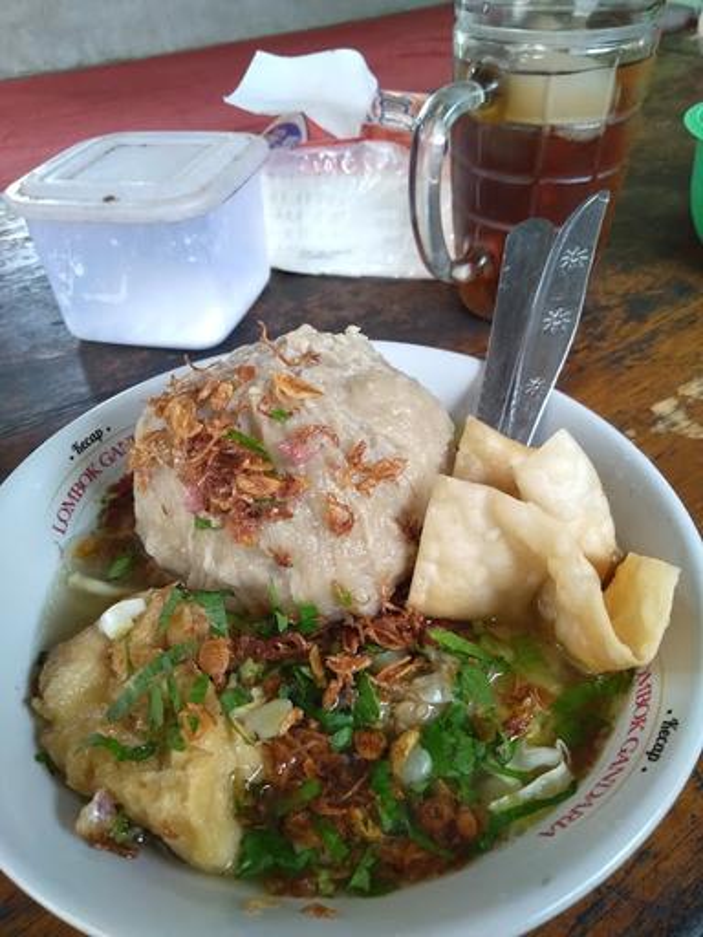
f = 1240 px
(1) check: width of the large meatball @ [290, 473] < 7 in? Answer in JSON.
Solution: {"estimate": true}
(2) The tissue pack @ [334, 165] or the large meatball @ [290, 473]: which one is farther away from the camera? Answer in JSON.
Solution: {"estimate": "tissue pack"}
